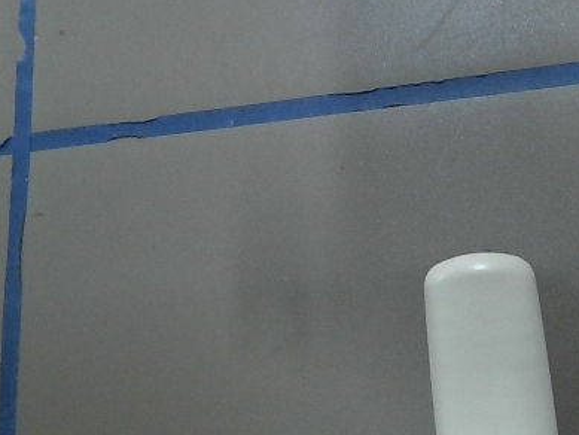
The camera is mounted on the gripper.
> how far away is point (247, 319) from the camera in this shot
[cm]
31.4 cm
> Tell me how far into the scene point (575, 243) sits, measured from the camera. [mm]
277 mm
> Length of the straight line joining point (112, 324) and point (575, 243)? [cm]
21.3 cm
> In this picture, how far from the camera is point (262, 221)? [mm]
320 mm
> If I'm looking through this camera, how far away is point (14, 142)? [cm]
36.7 cm
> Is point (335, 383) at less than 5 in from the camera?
No
